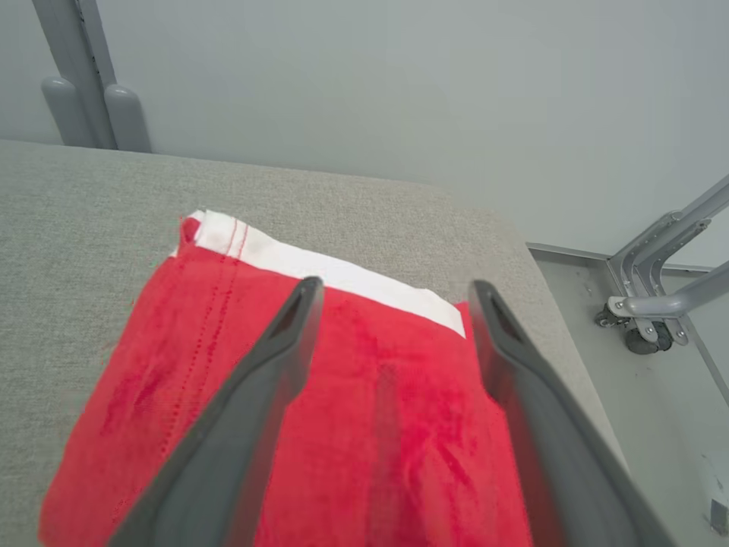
1. How far away does pixel (241, 199) sit from the point where this was shot? Use inches.
10 inches
2. How far back from the lens is pixel (507, 260)? Use inches.
11 inches
3. Pixel (104, 371) and pixel (709, 49): which of them is farther from the lens?
pixel (709, 49)
4. is pixel (173, 176) further away than 16 inches from cam
Yes or no?
no
5. Along the viewing direction, how far away is pixel (449, 42)? Use inches.
18 inches
